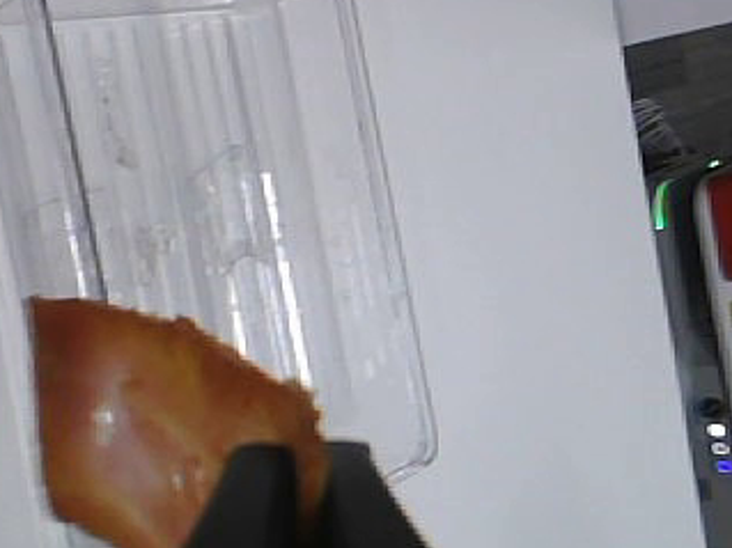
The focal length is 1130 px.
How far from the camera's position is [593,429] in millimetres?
595

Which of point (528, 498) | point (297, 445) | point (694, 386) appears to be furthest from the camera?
point (694, 386)

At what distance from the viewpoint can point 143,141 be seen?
38.7cm

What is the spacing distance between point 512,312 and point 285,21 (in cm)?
18.7

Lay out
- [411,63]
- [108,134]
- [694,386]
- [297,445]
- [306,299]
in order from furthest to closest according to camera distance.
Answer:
[694,386] > [411,63] > [306,299] > [108,134] > [297,445]

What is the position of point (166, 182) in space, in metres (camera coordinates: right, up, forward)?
(-0.070, 0.032, 0.393)

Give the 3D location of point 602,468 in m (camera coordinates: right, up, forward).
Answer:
(0.121, -0.100, 0.598)

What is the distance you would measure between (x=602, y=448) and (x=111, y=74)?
342 mm

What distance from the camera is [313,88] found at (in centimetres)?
45.2

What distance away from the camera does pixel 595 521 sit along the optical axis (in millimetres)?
592

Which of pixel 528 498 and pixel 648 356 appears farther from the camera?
pixel 648 356

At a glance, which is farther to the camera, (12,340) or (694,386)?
(694,386)

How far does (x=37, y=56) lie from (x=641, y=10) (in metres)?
0.418

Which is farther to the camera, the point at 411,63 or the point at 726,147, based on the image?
the point at 726,147

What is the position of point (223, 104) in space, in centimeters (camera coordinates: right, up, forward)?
(-5.3, 6.3, 41.5)

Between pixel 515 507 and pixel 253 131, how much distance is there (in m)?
0.227

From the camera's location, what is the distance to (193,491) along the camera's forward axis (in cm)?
13.1

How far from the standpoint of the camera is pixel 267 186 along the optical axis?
43.0cm

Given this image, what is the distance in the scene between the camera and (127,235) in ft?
1.244

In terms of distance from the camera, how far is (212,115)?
411 millimetres

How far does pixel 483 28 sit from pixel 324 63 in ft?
0.380

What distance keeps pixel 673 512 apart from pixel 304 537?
586mm

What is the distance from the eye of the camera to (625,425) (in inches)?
24.35
